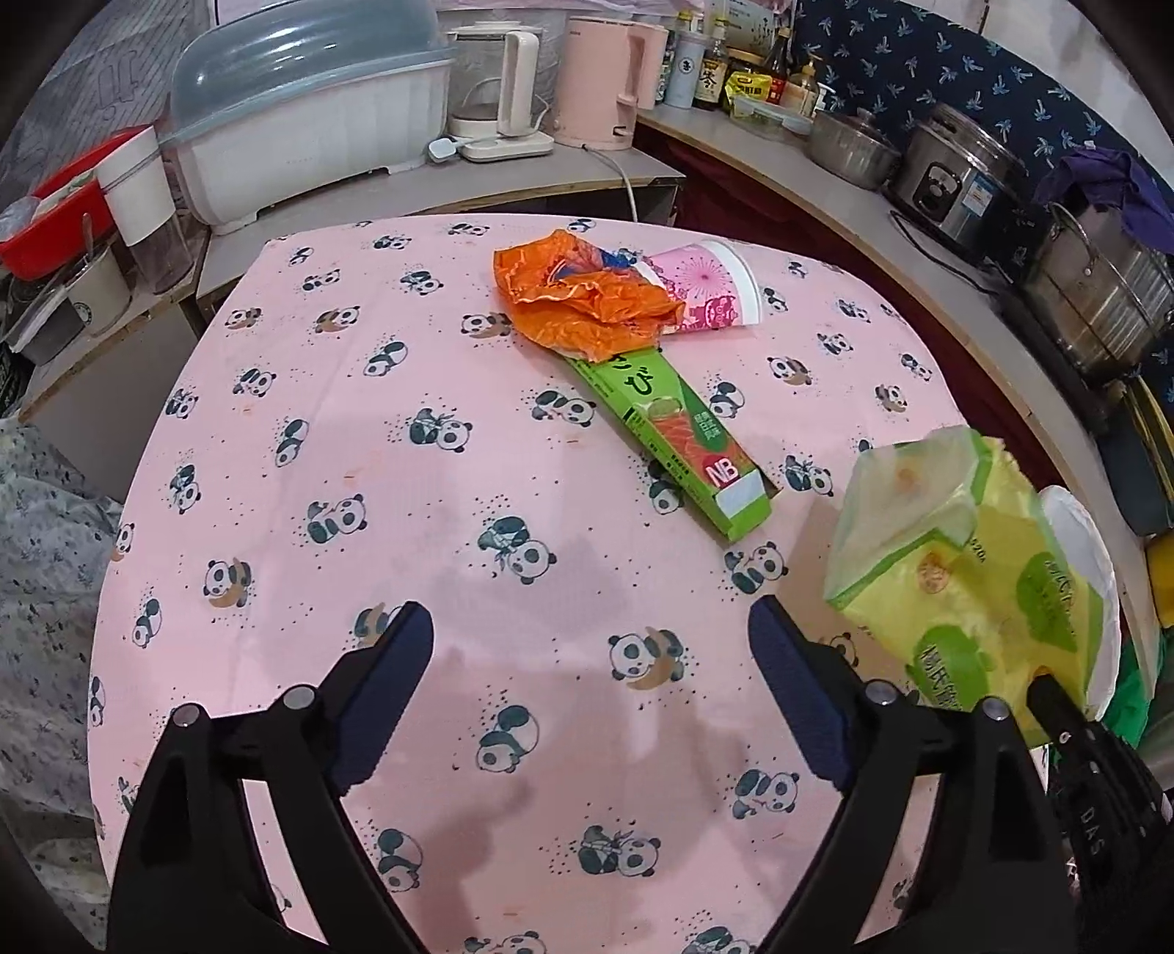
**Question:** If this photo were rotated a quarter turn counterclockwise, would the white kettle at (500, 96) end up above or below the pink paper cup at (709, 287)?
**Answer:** below

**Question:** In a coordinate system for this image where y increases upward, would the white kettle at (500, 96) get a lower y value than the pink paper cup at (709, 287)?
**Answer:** no

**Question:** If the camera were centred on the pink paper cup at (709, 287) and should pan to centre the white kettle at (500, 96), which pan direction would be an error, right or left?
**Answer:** right

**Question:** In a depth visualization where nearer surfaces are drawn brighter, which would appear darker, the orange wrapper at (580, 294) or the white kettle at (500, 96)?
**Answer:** the white kettle

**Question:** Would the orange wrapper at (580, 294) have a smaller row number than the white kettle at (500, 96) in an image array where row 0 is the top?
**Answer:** no

